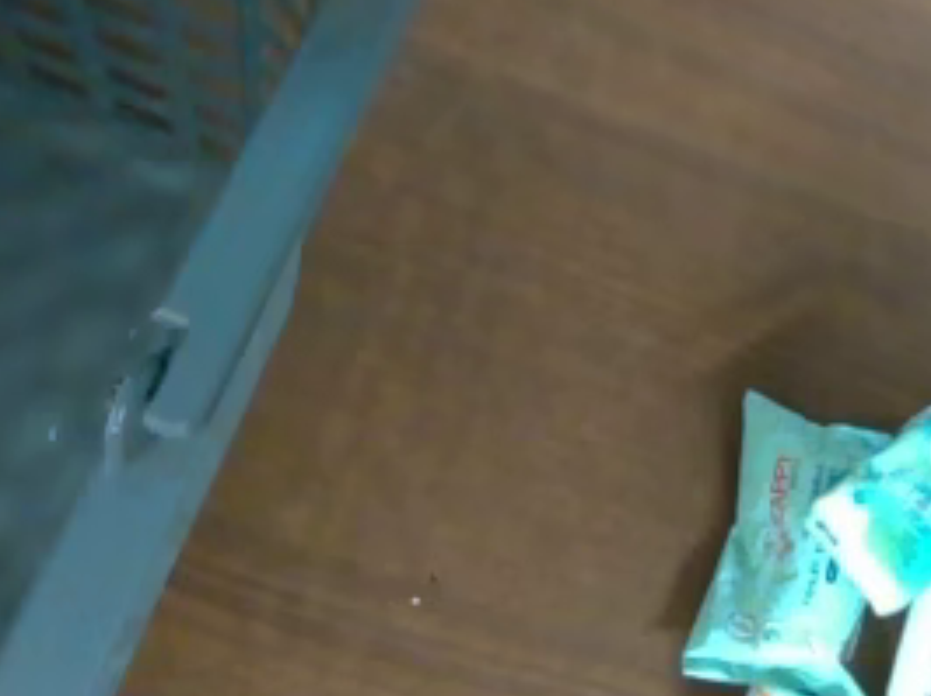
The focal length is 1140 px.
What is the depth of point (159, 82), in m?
0.44
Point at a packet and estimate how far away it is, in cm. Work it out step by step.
Position in the image: (778, 613)
Endpoints: (774, 686), (836, 428)
Apparent span = √((836 − 774)² + (686 − 428)²) = 265 px
Real span ≈ 11.6 cm
Distance from the camera = focal length × real span ÷ apparent span = 1140 × 11.6 ÷ 265 = 49.9 cm
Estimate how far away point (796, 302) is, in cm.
53.6
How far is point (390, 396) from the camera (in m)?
0.49
